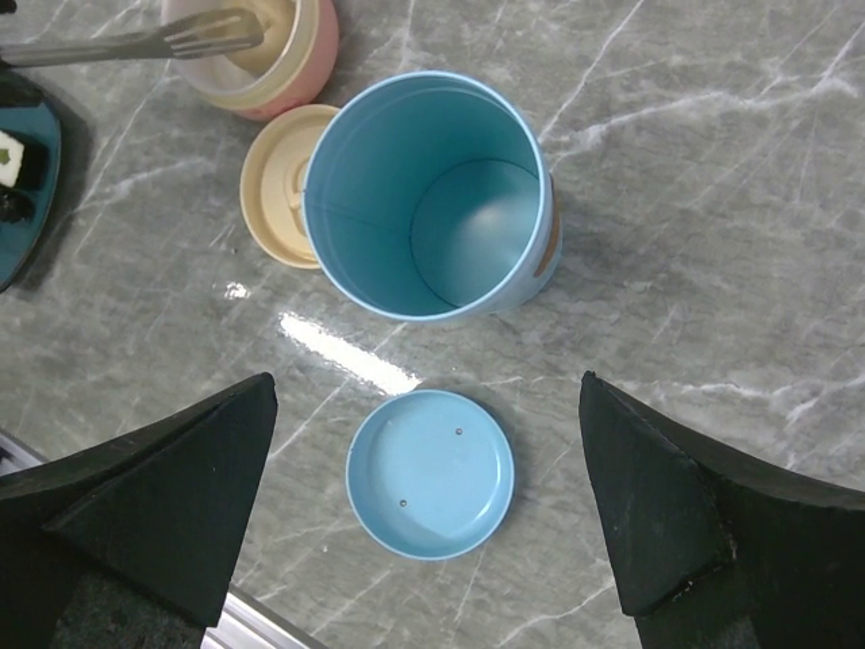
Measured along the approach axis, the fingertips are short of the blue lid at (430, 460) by 8.4 centimetres.
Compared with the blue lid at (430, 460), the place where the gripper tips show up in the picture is higher.
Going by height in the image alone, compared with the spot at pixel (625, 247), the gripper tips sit lower.
